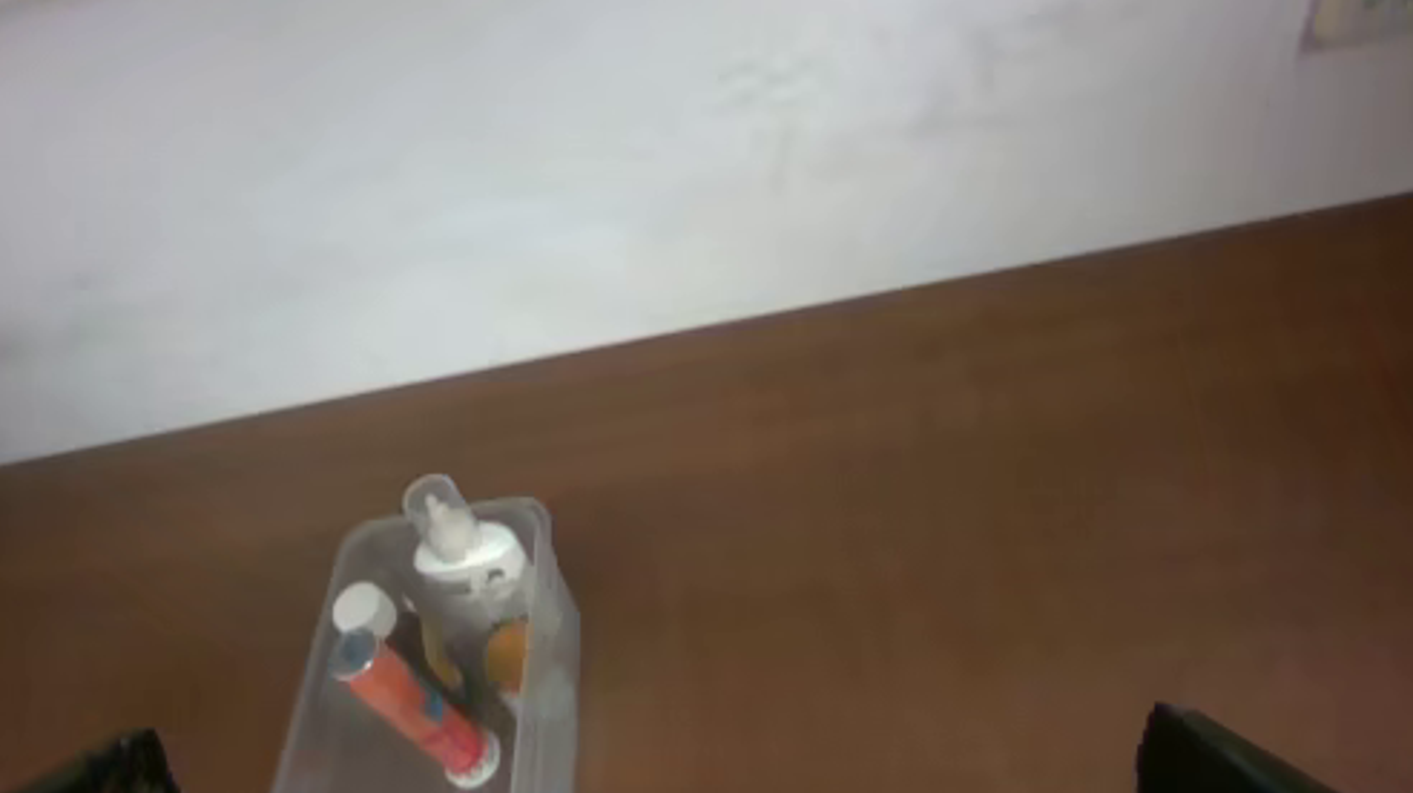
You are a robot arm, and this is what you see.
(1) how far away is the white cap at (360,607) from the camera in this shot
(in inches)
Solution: Approx. 19.8 in.
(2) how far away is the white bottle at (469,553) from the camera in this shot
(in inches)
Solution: Approx. 20.7 in.
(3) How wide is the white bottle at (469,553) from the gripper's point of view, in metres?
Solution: Approx. 0.053 m.
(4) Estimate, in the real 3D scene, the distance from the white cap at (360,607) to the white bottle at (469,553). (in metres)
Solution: Approx. 0.066 m.
